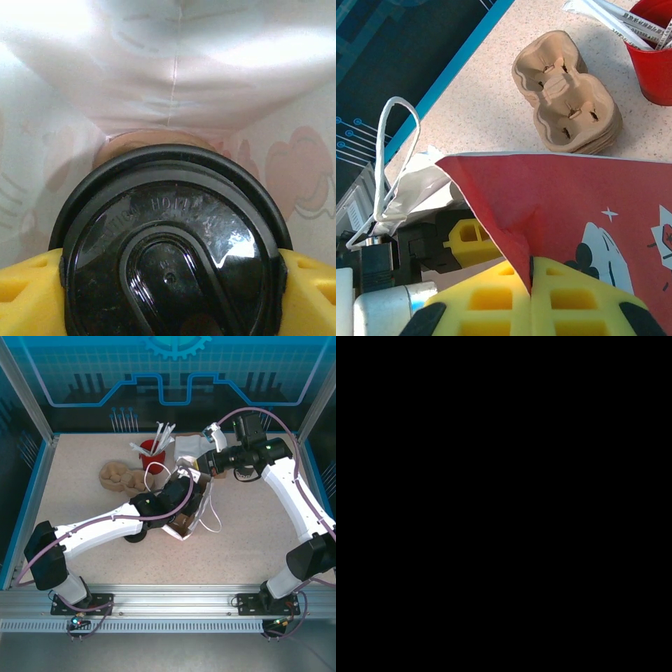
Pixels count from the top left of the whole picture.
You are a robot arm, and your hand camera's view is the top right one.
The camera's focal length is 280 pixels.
Question: What's the grasp width for the cardboard cup carrier @ [565, 94] in centimeters?
Answer: I'd estimate 10 centimetres.

